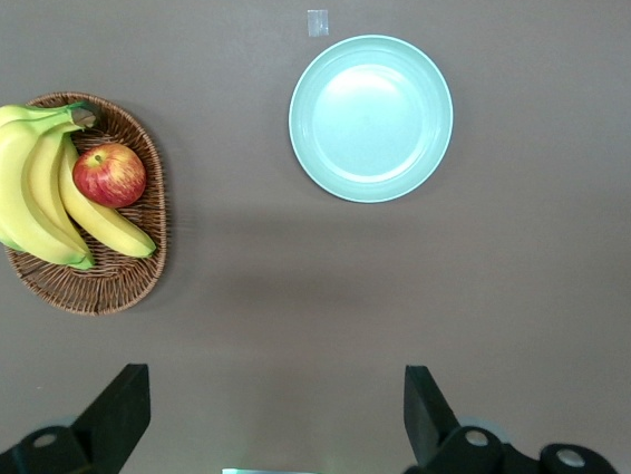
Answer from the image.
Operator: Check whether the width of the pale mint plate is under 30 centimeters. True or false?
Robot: True.
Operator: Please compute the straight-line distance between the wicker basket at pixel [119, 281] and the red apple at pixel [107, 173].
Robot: 16.0 centimeters.
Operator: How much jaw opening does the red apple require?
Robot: 7.8 centimeters.
